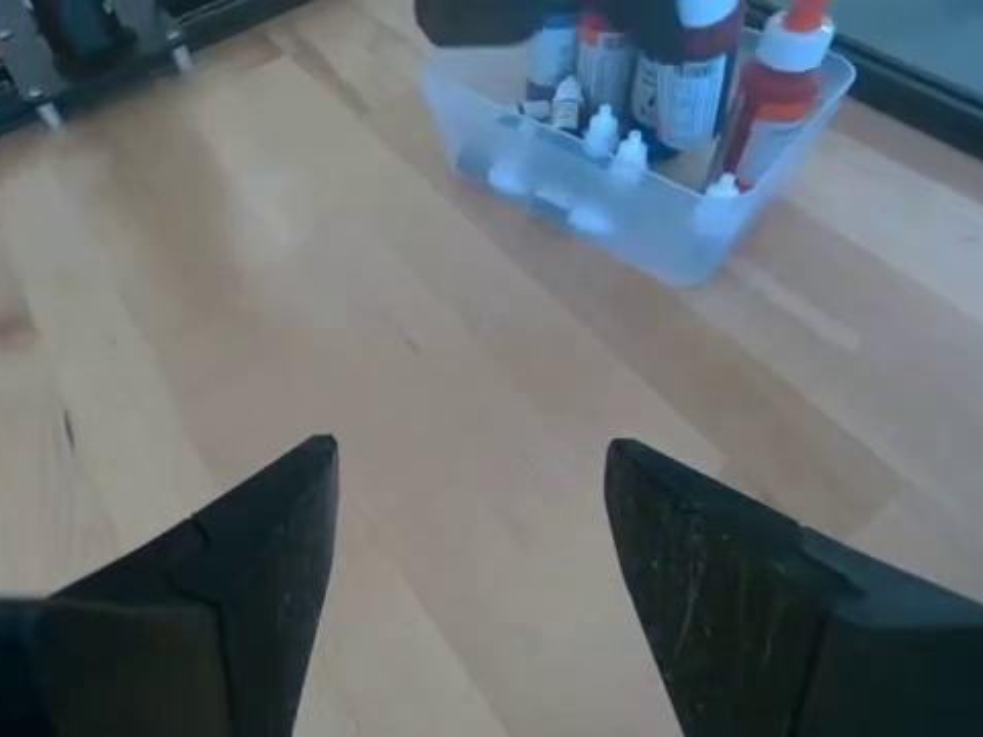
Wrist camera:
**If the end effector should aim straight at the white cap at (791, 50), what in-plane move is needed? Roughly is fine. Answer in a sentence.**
For a straight-on approach to the white cap at (791, 50), shift the end effector 15 cm to the right and 8 cm up.

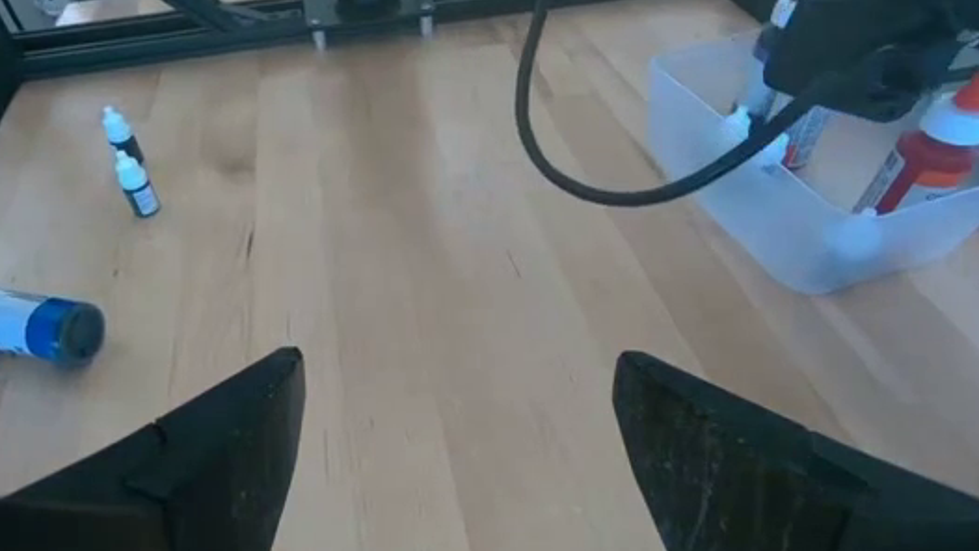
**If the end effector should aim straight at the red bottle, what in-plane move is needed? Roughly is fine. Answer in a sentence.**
For a straight-on approach to the red bottle, shift the end effector 25 cm to the right and 0 cm up.

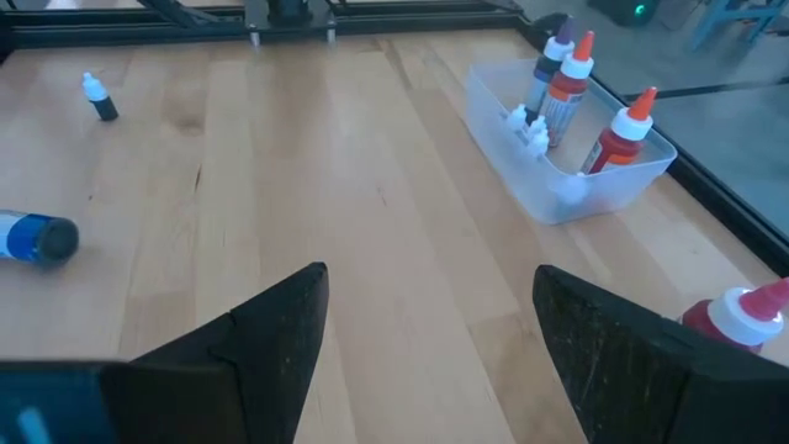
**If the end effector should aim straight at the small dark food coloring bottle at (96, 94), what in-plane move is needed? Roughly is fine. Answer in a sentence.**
For a straight-on approach to the small dark food coloring bottle at (96, 94), shift the end effector 31 cm to the left and 4 cm up.

